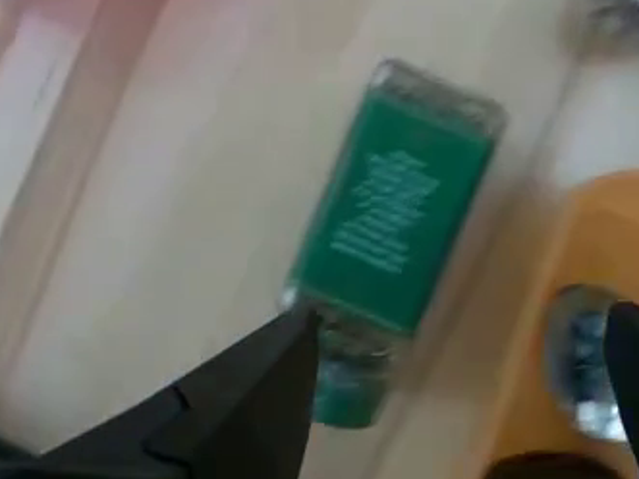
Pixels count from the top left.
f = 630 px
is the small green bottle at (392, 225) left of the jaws yes
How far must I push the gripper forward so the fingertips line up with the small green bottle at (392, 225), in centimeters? about 7.2 cm
